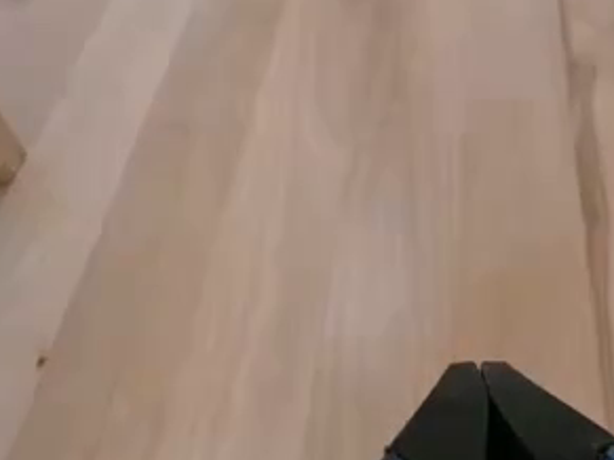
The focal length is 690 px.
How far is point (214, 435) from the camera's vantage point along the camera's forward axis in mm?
218

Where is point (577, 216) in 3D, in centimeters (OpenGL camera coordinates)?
(10.3, 0.6, -25.1)

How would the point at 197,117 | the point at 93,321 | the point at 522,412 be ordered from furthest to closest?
1. the point at 197,117
2. the point at 93,321
3. the point at 522,412

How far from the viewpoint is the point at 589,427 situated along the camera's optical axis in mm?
75

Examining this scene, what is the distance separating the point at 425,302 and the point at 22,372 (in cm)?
13.9

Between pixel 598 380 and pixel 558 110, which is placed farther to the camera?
pixel 558 110

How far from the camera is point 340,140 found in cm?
29.6

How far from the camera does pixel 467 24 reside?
0.338 m

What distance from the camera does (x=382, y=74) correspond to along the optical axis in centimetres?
32.1

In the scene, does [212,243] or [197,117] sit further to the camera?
[197,117]

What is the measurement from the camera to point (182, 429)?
0.725 feet

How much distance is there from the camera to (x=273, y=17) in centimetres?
36.0

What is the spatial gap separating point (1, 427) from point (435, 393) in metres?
0.188

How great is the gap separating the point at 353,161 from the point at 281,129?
0.125 ft

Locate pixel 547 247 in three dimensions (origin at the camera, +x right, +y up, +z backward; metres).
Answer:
(0.089, -0.006, -0.244)

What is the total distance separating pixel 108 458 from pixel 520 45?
25.0 cm

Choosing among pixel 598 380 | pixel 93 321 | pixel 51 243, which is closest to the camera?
pixel 598 380

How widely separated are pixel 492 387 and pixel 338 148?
21.1 cm

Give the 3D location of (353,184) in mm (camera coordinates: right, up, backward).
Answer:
(19, 18, -279)

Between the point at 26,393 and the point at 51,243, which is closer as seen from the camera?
the point at 26,393

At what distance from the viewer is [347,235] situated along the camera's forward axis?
262mm

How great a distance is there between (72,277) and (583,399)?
18.8 cm

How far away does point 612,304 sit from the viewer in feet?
0.737
